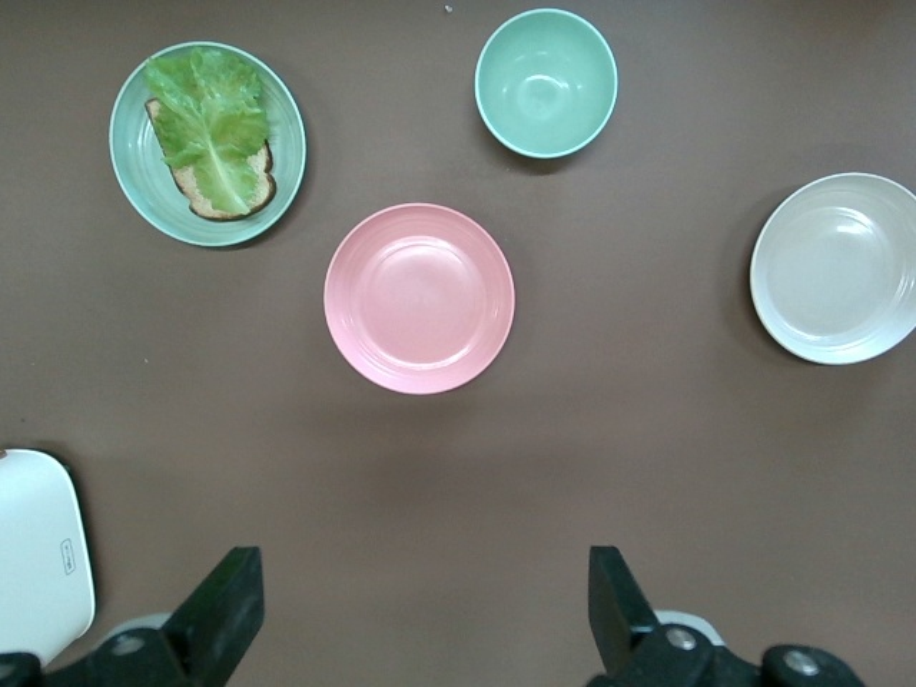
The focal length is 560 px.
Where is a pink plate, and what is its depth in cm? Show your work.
Location: (418, 299)
Endpoints: (419, 203), (419, 394)
Apparent size = 394 - 203 = 191 px
True size ≈ 19.8 cm
Distance from the camera = focal length · true size / apparent size = 560 · 19.8 / 191 = 58.1 cm
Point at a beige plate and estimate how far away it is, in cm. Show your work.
Location: (837, 266)
Endpoints: (832, 175), (832, 364)
Apparent size = 364 - 175 = 189 px
True size ≈ 19.3 cm
Distance from the camera = focal length · true size / apparent size = 560 · 19.3 / 189 = 57.2 cm
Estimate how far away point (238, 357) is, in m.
0.613
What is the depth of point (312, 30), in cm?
56.6
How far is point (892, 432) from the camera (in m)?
0.613
